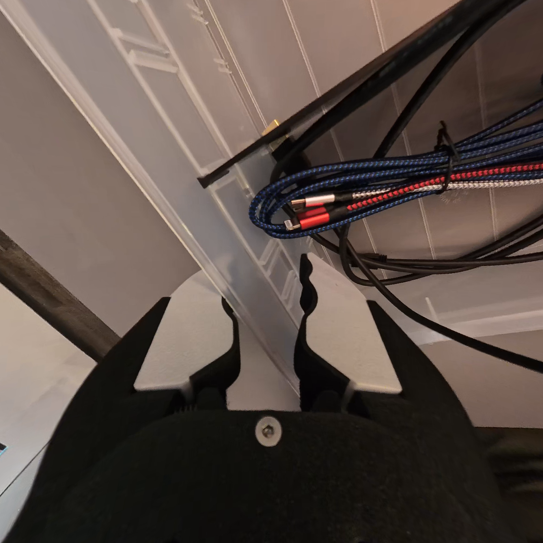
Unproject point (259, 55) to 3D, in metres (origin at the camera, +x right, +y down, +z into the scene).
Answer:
(-0.007, -0.120, 0.126)

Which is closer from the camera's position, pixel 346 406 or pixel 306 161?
pixel 346 406

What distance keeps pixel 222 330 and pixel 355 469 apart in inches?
2.00

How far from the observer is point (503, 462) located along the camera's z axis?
287 millimetres

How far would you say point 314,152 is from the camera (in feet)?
0.48

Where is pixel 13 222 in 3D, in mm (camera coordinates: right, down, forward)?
(-289, -54, 255)

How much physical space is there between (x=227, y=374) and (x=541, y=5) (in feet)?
0.64

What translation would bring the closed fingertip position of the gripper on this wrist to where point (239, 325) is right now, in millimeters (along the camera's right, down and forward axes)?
(-35, 70, 116)

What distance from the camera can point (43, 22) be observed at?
57 mm

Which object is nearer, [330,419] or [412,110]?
[330,419]

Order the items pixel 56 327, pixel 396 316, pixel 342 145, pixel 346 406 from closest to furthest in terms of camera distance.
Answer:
pixel 346 406, pixel 342 145, pixel 396 316, pixel 56 327

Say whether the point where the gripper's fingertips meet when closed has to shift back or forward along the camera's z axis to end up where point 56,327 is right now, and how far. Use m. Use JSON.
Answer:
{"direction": "forward", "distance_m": 1.851}

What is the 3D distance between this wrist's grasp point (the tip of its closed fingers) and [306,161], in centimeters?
6.6

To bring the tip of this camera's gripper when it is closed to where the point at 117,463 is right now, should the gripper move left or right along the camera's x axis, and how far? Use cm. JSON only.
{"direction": "left", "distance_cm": 2.9}

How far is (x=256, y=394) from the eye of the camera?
34.1 cm

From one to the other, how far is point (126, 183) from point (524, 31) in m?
0.25

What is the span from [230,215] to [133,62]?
0.06 metres

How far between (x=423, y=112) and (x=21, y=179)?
0.33 metres

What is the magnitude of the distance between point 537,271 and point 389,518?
0.20 metres

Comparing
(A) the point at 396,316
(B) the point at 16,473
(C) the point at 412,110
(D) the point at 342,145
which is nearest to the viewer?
(C) the point at 412,110

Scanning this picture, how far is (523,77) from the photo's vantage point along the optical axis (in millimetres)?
108

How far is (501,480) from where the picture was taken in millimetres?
281

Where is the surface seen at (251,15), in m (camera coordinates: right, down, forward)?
(-0.010, -0.133, 0.118)

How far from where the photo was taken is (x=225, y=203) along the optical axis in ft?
0.33

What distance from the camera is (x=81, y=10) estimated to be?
6.5cm

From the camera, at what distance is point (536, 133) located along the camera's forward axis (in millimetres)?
95

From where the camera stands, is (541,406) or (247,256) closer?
(247,256)
